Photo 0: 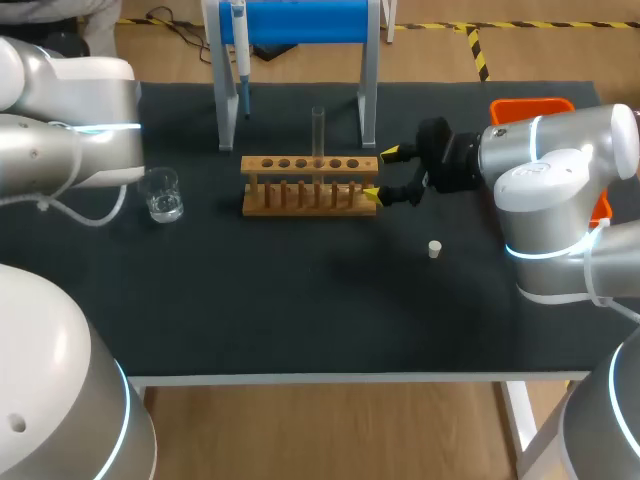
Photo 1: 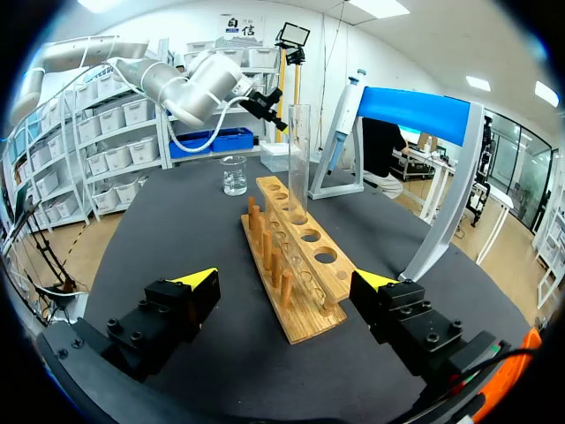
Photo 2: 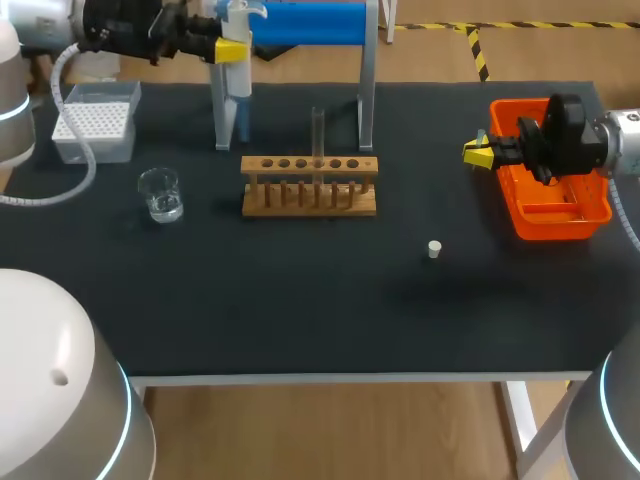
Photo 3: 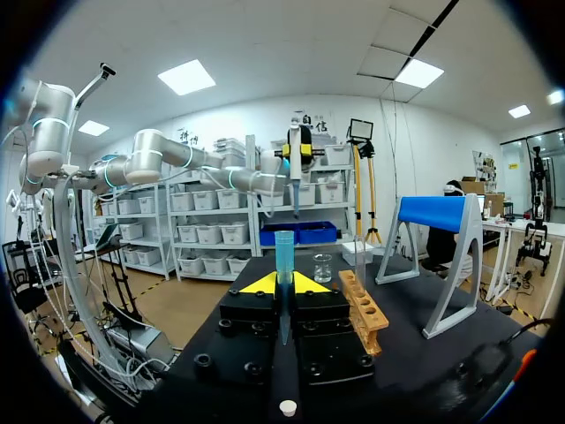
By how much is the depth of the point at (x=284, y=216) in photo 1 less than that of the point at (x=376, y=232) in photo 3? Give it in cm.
183.3 centimetres

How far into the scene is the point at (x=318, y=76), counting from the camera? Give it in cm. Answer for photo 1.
212.3 centimetres

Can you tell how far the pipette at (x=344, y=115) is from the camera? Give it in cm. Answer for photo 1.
30.7 centimetres

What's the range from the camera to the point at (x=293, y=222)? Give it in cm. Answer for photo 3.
258.8 centimetres

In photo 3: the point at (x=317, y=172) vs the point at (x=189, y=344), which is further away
The point at (x=317, y=172)

